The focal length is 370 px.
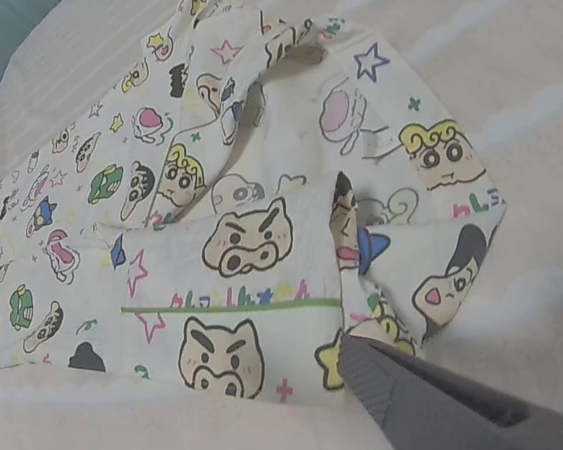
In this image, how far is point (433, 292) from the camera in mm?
163

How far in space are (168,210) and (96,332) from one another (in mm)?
102

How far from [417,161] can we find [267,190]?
88mm

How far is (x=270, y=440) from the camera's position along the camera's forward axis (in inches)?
6.78

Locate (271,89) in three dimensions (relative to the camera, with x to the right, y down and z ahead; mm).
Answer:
(-4, -89, 243)

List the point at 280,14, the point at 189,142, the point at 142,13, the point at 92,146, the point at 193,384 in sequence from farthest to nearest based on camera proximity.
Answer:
the point at 142,13 → the point at 92,146 → the point at 280,14 → the point at 189,142 → the point at 193,384

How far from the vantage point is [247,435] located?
17.7 cm

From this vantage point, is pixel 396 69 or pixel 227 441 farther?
pixel 396 69

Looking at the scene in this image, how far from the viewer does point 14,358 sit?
271 mm

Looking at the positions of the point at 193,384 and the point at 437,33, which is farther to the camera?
the point at 437,33

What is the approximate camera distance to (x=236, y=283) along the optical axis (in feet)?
0.577

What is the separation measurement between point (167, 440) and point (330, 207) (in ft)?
0.499

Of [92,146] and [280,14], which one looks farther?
[92,146]

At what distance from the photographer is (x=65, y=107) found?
49.3 centimetres

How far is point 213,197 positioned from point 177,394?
0.131 meters

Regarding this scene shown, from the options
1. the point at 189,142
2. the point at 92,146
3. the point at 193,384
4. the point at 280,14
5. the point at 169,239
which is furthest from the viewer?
the point at 92,146

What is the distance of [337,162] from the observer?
221 millimetres

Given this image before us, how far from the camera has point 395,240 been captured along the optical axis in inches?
6.48

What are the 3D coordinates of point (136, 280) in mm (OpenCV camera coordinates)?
(-83, 34, 208)

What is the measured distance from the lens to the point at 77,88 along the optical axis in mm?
500

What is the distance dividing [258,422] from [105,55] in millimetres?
550

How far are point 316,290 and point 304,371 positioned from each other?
3.1 centimetres

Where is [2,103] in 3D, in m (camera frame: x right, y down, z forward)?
(-0.751, -0.322, 0.788)
